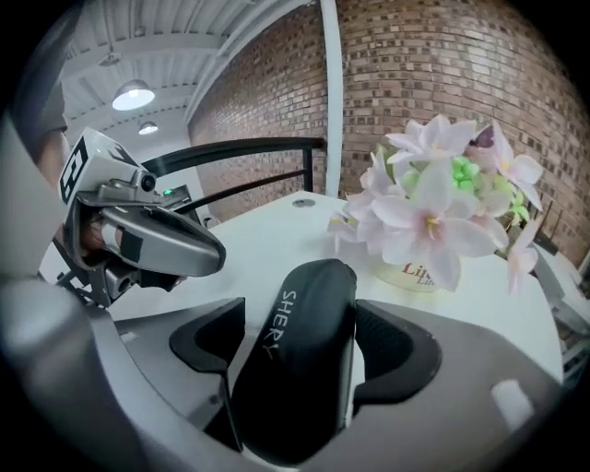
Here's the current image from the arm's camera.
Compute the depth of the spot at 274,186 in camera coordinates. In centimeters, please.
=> 160.7 centimeters.
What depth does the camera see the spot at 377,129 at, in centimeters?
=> 66.6 centimeters from the camera.
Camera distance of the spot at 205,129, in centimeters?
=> It's about 236.4 centimeters away.
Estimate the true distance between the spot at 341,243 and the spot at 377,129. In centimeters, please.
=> Somewhere around 89.3 centimeters.
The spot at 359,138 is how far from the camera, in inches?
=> Maybe 30.4 inches.
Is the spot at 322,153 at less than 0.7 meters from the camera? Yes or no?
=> no
